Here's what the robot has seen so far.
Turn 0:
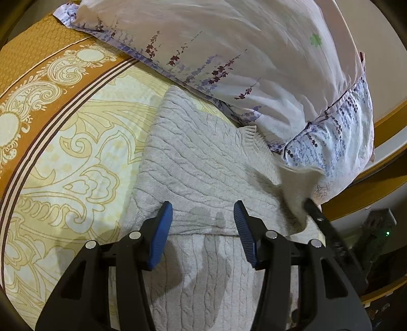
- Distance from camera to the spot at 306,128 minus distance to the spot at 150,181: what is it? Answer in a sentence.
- I'd say 19.2 centimetres.
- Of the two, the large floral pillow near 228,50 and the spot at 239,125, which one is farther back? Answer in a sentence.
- The spot at 239,125 sits farther back.
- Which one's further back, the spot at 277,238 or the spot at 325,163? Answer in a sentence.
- It's the spot at 325,163.
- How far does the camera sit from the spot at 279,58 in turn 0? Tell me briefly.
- Maybe 16.2 centimetres.
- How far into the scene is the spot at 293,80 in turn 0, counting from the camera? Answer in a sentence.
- It's about 19.5 centimetres away.
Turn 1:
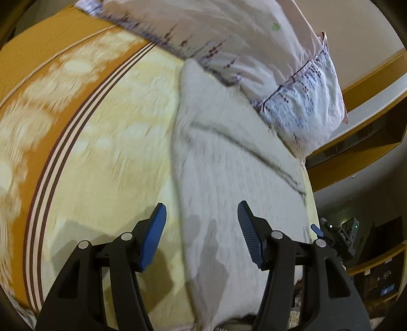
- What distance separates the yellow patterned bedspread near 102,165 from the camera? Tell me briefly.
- Roughly 10.6 centimetres.
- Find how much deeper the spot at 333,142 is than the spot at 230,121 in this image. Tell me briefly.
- by 48.5 centimetres
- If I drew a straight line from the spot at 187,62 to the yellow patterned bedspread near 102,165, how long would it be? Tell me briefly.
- Around 24.2 centimetres, point to point.
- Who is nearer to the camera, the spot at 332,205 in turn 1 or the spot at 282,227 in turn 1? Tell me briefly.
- The spot at 282,227 in turn 1, I think.
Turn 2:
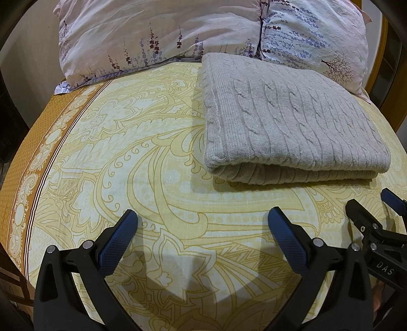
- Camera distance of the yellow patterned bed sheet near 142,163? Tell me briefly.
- 13.5 centimetres, roughly.
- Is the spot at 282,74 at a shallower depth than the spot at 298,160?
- no
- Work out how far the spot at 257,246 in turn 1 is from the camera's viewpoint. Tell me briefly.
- Close to 7.2 centimetres.
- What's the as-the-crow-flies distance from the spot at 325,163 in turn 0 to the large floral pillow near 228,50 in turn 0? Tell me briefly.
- roughly 35.2 centimetres
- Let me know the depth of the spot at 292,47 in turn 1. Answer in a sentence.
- I'd estimate 26.1 centimetres.
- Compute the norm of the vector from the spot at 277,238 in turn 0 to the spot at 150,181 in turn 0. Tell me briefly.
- About 9.6 centimetres, straight-line.
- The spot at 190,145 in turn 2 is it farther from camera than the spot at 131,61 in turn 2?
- no
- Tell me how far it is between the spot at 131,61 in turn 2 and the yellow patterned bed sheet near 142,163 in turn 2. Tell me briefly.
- Just about 27.6 centimetres.
